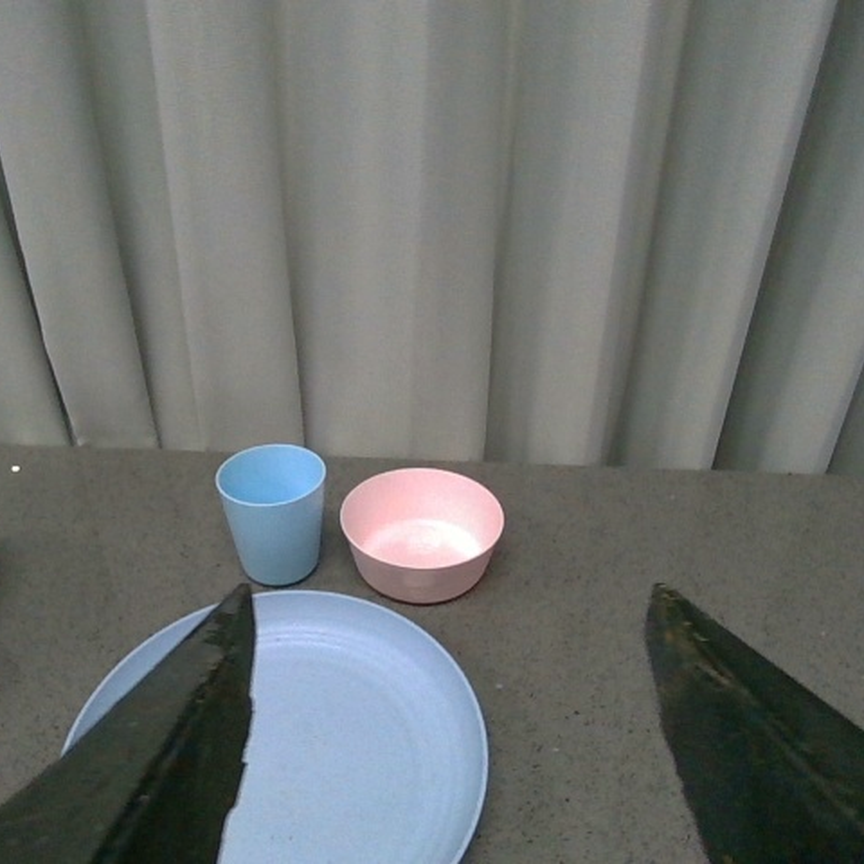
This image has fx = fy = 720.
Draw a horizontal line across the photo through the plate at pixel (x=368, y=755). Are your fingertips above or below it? Above.
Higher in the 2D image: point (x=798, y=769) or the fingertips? The fingertips.
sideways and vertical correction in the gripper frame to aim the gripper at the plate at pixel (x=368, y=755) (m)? Left 0.015 m, down 0.282 m.
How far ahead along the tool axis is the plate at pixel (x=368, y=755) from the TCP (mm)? Around 182 mm.
